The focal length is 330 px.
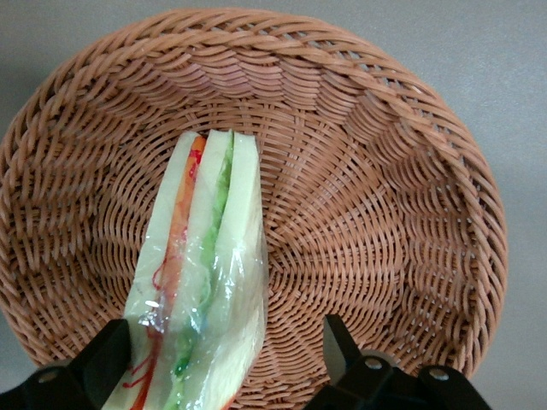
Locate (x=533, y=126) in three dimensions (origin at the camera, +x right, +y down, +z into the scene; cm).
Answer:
(15.5, -5.0, 19.8)

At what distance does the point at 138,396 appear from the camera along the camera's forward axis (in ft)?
0.448

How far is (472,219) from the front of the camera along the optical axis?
0.525 ft

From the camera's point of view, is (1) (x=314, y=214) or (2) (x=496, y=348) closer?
(1) (x=314, y=214)

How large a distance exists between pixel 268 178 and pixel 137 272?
9.4 cm

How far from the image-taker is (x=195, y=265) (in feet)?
0.483

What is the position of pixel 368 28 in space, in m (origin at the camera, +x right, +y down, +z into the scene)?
(0.053, -0.103, 0.188)

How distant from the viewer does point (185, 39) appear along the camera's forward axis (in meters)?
0.147

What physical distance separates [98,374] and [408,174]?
0.169 metres

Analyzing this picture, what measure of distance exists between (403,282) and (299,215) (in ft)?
0.280

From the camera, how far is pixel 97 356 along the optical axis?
4.43 inches

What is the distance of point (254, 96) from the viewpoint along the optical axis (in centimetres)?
19.1

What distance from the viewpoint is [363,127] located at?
0.179 metres

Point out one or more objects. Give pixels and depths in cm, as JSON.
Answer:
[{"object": "basket", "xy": [359, 170], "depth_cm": 20.1}, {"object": "sandwich", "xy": [204, 256], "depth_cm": 14.9}]

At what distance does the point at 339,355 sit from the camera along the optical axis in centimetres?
12.6

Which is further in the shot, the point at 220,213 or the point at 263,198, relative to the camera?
the point at 263,198

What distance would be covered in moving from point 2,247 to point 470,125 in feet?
0.934

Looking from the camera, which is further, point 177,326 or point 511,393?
point 511,393
